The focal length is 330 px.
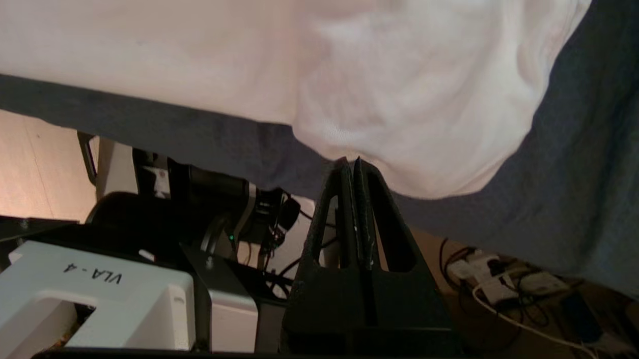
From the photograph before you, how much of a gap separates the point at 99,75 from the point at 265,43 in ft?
0.36

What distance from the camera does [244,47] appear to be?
7.25 inches

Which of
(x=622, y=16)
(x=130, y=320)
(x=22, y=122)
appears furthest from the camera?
(x=22, y=122)

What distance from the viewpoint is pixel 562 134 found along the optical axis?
206 mm

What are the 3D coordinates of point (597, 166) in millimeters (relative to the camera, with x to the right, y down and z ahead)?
(180, -9, 212)

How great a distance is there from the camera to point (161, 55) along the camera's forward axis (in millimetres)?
193

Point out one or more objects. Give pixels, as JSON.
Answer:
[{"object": "garment", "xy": [412, 97]}]

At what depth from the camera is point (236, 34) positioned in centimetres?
18.0

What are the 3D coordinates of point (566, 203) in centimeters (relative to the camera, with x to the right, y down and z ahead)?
(17.8, 1.7, 23.6)

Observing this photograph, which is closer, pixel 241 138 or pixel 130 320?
pixel 241 138

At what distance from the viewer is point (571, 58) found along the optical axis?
183 mm

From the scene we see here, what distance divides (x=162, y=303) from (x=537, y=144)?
38.1 cm

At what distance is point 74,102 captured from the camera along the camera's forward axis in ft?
0.86

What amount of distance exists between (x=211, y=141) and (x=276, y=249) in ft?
1.67

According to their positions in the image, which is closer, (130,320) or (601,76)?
(601,76)

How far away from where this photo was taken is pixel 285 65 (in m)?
0.19

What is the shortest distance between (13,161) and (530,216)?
4.435ft

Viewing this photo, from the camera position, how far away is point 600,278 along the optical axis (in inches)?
11.10
